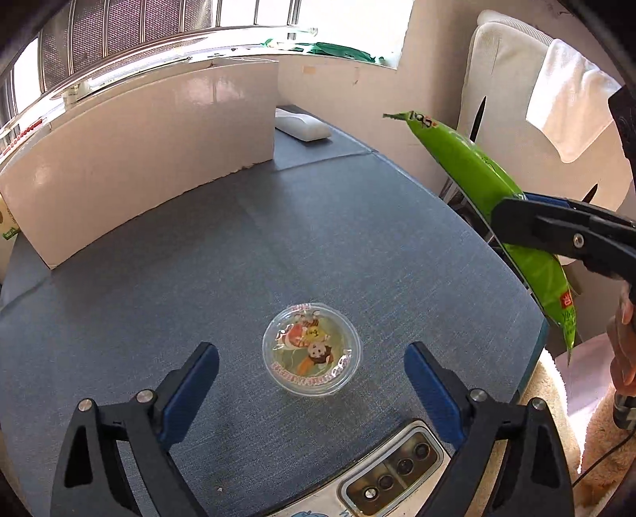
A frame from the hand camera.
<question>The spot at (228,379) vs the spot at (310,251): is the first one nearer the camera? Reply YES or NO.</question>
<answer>YES</answer>
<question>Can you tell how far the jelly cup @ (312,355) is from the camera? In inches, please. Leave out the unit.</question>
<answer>4.3</answer>
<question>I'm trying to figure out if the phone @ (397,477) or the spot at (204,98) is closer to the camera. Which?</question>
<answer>phone @ (397,477)</answer>
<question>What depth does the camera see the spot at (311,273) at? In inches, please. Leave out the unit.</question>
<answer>6.8</answer>
